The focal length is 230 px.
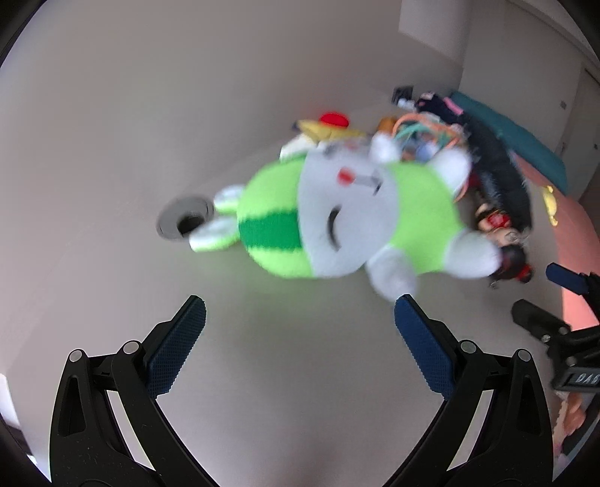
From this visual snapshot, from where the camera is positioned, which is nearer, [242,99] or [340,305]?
[340,305]

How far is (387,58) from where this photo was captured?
17.70 inches

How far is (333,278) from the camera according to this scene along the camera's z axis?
0.17 meters

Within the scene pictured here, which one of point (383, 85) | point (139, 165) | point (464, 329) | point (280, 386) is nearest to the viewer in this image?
point (280, 386)

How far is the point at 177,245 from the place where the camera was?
0.627 feet

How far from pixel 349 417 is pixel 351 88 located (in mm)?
569

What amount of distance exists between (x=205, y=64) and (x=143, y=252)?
0.24m

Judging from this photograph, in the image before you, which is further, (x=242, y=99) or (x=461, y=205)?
(x=242, y=99)

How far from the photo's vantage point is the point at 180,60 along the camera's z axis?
0.19 meters

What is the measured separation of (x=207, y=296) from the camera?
163mm

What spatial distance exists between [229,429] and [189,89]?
0.35 metres

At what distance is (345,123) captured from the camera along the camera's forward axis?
1.103 ft

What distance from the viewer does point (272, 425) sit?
0.11 m

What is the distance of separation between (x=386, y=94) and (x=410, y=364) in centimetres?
66.2

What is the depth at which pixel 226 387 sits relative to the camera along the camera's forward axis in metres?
0.12

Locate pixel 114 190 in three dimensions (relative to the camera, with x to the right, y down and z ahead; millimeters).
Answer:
(-234, -62, 215)

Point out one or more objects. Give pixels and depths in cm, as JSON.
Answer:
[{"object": "round grey floor fitting", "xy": [184, 221], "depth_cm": 21.0}]

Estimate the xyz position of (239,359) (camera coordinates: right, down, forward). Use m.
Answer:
(-0.041, 0.079, 0.136)
